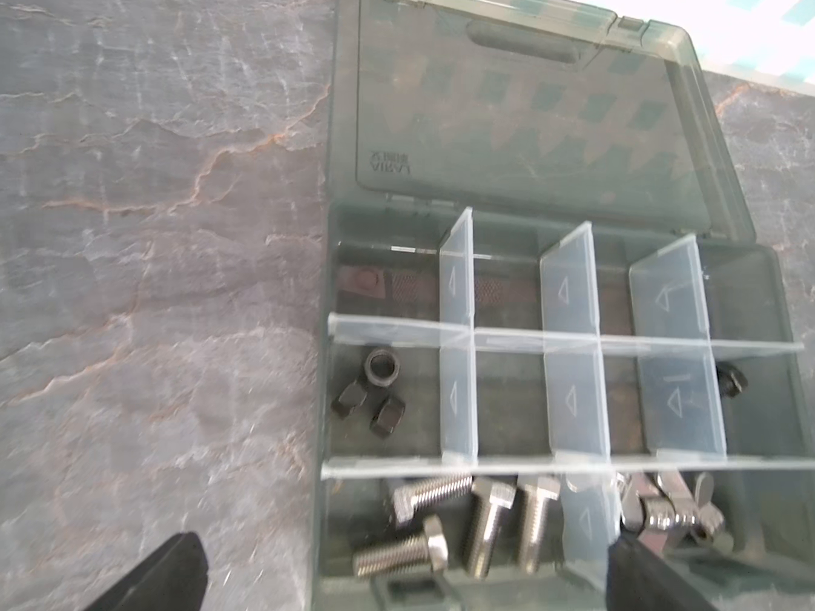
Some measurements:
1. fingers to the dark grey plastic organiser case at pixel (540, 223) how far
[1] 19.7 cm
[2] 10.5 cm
[1]
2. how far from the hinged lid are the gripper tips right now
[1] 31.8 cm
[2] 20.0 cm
[1]
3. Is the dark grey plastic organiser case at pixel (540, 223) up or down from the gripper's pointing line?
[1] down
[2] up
[2]
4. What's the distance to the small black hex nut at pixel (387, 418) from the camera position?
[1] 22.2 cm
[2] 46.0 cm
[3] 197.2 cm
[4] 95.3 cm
[1]
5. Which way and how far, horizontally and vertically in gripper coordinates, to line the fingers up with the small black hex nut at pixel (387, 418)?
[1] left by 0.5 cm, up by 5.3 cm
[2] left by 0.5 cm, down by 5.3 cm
[2]
